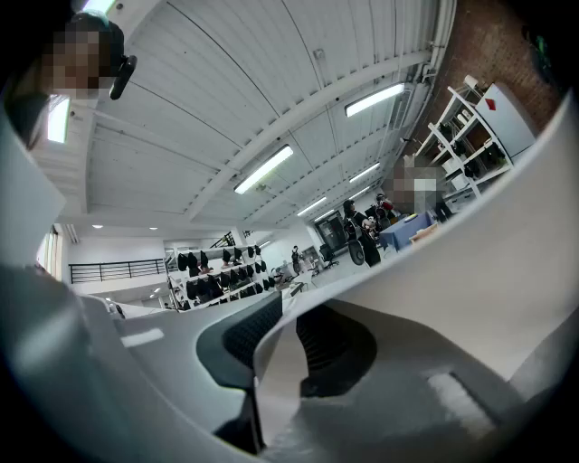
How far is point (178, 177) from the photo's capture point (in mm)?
1757

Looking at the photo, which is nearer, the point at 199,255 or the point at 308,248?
the point at 199,255

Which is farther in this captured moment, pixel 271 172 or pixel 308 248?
pixel 308 248

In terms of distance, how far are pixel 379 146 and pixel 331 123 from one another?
251.6 cm

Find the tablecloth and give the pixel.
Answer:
[276,380]

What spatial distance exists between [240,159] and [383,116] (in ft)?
10.905

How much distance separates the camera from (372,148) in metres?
3.479

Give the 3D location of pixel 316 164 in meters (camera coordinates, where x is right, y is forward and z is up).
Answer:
(0.661, 3.242, 1.594)

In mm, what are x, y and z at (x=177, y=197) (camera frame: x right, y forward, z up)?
(-2084, 2092, 549)

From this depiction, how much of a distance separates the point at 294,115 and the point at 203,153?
1.411 meters

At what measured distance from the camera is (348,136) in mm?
2659

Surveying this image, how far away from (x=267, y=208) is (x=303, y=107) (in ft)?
9.613

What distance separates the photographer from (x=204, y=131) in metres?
1.358

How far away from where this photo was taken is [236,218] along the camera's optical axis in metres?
4.032

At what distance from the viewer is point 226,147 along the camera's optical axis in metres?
1.768

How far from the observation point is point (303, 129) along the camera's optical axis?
208.7 cm

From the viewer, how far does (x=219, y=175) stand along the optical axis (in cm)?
211.0
